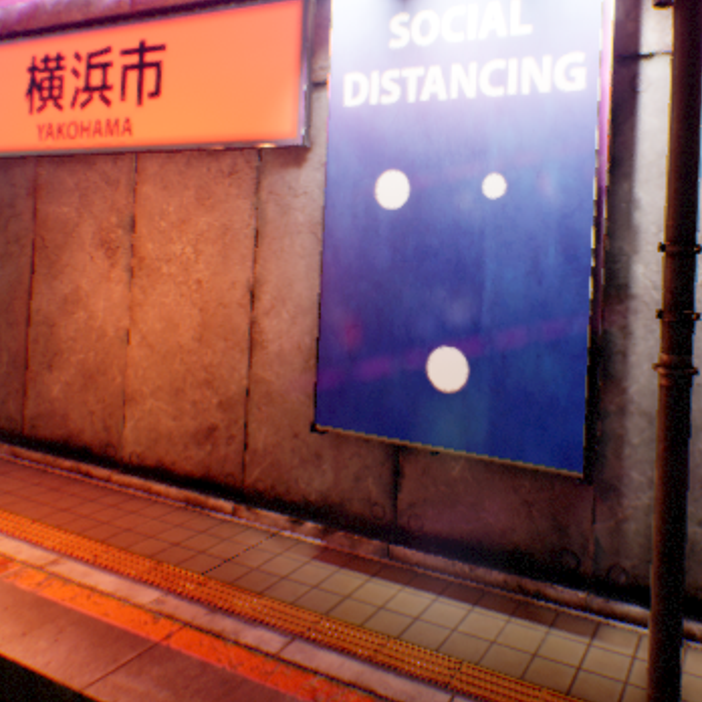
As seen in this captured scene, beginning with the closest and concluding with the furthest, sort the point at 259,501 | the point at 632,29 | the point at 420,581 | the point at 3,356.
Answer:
1. the point at 632,29
2. the point at 420,581
3. the point at 259,501
4. the point at 3,356

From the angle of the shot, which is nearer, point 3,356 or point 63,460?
point 63,460

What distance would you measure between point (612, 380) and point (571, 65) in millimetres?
2725

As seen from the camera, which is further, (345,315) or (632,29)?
(345,315)

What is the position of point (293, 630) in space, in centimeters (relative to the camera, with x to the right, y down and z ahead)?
(-39, 215, 569)

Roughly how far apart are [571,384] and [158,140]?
5891mm

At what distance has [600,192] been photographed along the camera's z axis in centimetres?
474

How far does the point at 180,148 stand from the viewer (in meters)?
7.94

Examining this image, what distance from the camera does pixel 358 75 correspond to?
5.84 m

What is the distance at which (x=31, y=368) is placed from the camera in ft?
33.1

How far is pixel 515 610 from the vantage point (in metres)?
5.84

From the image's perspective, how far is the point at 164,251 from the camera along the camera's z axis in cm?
847

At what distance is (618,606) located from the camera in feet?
18.4

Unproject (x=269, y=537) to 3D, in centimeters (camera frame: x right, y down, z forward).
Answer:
(-78, 188, 741)

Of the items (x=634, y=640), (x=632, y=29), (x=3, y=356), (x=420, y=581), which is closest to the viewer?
(x=632, y=29)

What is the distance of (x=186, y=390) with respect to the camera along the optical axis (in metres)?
8.44

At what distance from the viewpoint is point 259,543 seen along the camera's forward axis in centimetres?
727

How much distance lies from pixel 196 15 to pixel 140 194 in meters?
2.36

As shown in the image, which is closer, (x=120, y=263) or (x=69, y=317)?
(x=120, y=263)

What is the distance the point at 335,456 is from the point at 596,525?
2801 mm

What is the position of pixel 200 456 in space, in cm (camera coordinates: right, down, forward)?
(-171, 118, 841)

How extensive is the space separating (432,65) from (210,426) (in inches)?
197

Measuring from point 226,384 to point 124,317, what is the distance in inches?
74.6
